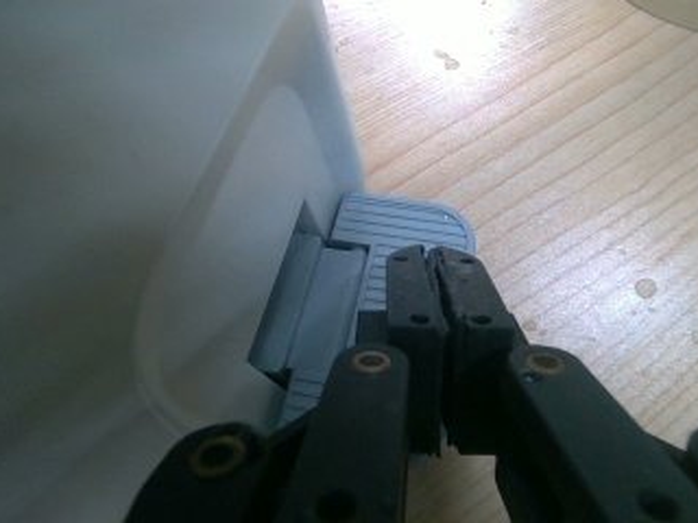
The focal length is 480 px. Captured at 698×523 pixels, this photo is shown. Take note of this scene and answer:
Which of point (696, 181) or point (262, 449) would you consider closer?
point (262, 449)

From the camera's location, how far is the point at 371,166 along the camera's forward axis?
0.161 metres

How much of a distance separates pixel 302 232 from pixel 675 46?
146 mm

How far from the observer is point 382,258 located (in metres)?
0.115

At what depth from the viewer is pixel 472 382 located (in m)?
0.074

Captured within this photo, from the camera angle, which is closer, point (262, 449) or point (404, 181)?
point (262, 449)

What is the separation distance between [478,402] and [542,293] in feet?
0.199

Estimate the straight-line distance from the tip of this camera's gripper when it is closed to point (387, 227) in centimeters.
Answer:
2.0

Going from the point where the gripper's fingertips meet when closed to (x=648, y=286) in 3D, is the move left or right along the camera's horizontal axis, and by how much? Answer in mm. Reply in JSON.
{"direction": "right", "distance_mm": 61}

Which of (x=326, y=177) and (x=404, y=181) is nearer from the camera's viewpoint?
(x=326, y=177)

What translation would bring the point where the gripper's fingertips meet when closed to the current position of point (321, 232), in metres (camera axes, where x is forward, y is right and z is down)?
(0.003, -0.024, -0.015)

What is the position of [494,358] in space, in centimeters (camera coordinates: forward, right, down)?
(7.2, 2.3, 1.5)

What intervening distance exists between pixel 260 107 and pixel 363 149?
0.082 m

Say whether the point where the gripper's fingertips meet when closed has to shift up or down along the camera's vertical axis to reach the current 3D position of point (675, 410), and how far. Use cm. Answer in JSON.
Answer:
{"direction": "down", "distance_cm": 2.7}

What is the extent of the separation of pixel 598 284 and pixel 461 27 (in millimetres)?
121

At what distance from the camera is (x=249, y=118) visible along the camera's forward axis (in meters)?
0.084

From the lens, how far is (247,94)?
0.079m

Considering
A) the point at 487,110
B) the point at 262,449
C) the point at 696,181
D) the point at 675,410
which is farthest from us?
the point at 487,110

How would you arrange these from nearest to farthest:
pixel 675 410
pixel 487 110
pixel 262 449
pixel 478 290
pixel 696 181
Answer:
pixel 262 449 → pixel 478 290 → pixel 675 410 → pixel 696 181 → pixel 487 110

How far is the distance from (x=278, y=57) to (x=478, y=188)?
3.17 inches

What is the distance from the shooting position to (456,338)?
0.073m

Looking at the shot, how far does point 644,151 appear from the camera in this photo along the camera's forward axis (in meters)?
0.138

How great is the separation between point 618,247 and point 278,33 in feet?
0.337

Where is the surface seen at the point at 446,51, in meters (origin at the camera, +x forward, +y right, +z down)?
(0.181, 0.038, -0.082)

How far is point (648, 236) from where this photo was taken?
0.125 meters

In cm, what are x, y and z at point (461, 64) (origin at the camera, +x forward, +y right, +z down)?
(17.5, 4.2, -7.4)

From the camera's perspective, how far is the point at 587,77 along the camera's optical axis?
158 millimetres
